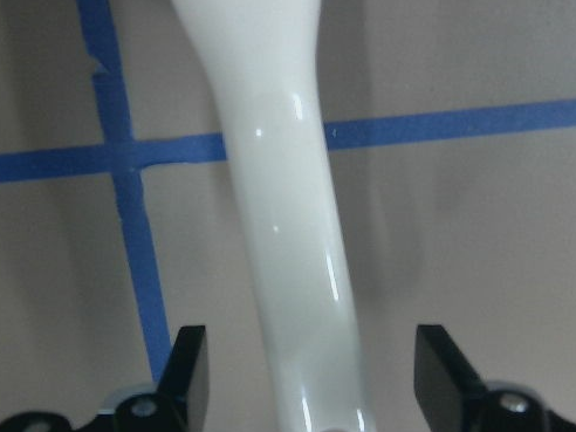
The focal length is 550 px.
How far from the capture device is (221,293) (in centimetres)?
20.9

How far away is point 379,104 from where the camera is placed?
0.186 metres

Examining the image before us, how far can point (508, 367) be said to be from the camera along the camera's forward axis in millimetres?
240

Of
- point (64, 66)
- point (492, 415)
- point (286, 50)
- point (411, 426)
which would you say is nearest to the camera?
point (492, 415)

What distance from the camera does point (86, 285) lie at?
0.659ft

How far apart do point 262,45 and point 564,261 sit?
0.162m

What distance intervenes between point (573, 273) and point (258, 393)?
5.44 inches

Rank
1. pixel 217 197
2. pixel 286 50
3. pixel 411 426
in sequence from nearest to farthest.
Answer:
pixel 286 50
pixel 217 197
pixel 411 426

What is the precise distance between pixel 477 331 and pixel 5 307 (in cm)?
18.7

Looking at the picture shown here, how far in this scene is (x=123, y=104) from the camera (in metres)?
0.176

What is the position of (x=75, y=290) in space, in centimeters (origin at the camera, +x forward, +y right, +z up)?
(20.1, -7.9, -2.8)

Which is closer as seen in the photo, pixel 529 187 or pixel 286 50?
pixel 286 50

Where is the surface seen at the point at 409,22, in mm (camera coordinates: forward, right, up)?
(176, 38, 61)

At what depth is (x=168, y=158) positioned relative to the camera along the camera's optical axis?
185mm

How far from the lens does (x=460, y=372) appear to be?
0.397 ft

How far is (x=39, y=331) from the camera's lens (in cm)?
20.7

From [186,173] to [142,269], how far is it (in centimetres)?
4.1

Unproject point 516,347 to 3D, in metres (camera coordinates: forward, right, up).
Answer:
(0.236, 0.098, -0.056)

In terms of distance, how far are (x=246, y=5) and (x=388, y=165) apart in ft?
0.304

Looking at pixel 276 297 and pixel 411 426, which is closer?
pixel 276 297

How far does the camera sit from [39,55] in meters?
0.166

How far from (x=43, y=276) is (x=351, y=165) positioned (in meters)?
0.119

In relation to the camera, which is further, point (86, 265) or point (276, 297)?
point (86, 265)
